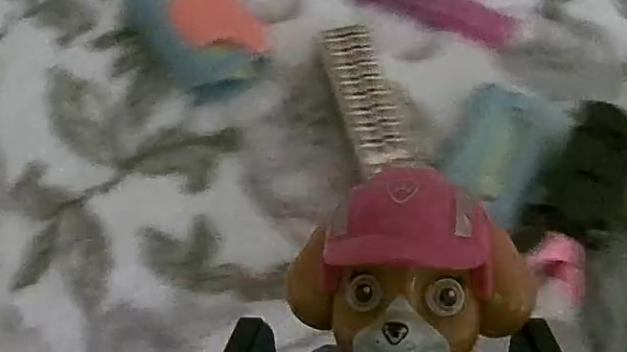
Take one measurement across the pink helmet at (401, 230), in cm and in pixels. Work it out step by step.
Actual span: about 2.9 cm
Endpoints: (327, 228), (489, 234)
Apparent span = sqrt((489 - 327)^2 + (234 - 228)^2) = 162 px
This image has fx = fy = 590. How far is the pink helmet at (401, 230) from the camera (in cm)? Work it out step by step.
Distance from the camera = focal length * actual span / apparent span = 590 * 2.9 / 162 = 10.6 cm
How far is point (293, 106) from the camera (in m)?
0.243
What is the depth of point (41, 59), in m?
0.229
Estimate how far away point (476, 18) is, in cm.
27.1
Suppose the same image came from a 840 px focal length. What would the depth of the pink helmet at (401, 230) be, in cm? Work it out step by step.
Distance from the camera = focal length * actual span / apparent span = 840 * 2.9 / 162 = 15.0 cm
